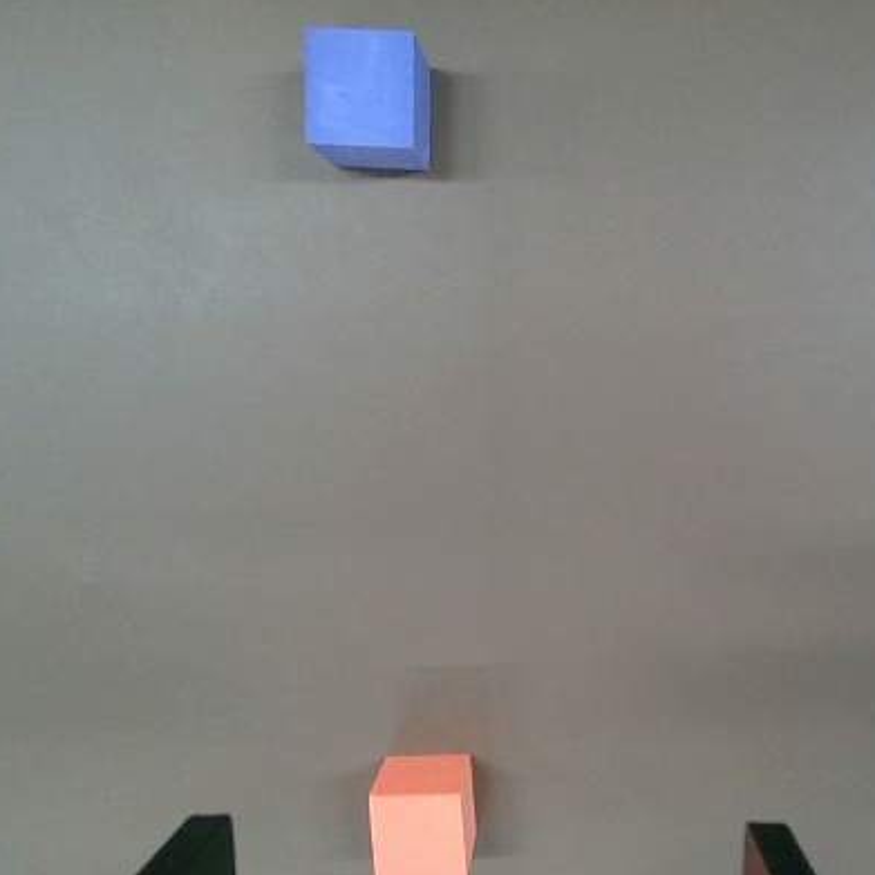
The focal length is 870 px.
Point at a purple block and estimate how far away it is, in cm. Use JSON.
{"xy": [363, 97], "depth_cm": 47.2}
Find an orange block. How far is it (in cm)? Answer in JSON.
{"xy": [426, 817], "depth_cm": 56.2}
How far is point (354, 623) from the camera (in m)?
0.595
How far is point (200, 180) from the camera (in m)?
0.537
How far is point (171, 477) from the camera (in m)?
0.575
